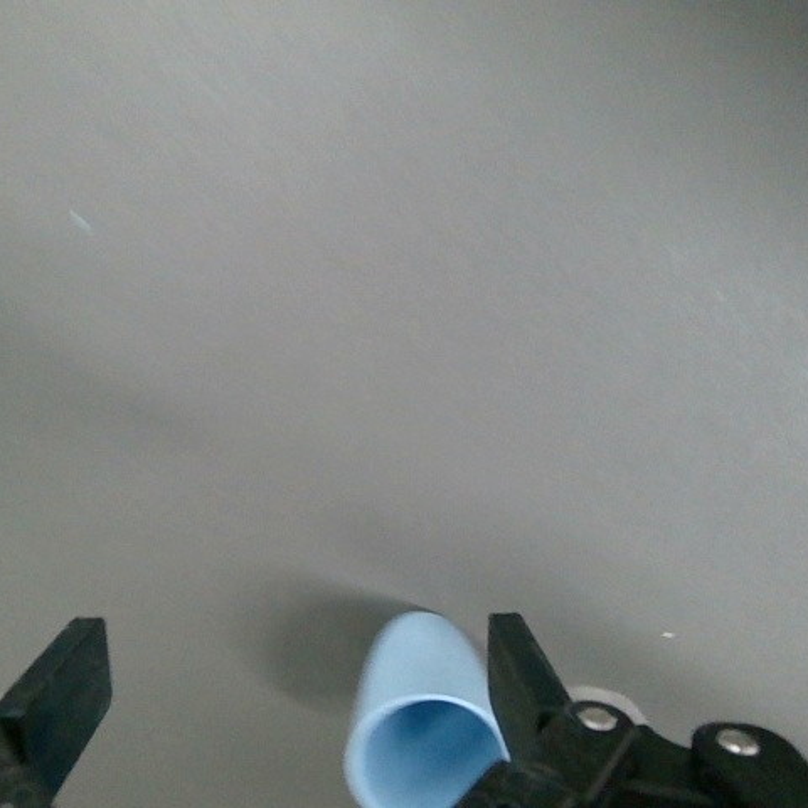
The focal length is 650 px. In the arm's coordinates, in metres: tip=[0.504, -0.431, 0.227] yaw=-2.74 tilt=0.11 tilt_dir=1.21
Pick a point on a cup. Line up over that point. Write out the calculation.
Cup: pixel (413, 680)
Where the gripper would land: (355, 450)
Error right in the image ≈ 0.032 m
Error up in the image ≈ -0.089 m
Image right, in the arm's axes = (cos(yaw), sin(yaw)) = (cos(-2.74), sin(-2.74)) = (-0.920, -0.391)
Image up, in the arm's axes = (-sin(yaw), cos(yaw)) = (0.391, -0.920)
Move = error right * image right + error up * image up = 0.032 * (-0.920, -0.391) + (-0.089) * (0.391, -0.920) = (-0.064, 0.069) m
Target = tip + move = (0.504, -0.431) + (-0.064, 0.069) = (0.440, -0.362) m
Distance to move = sqrt((-0.064)^2 + 0.069^2) = 0.094 m
Lined up before the move (within 0.02 m)? 0.094 >= 0.02, so no
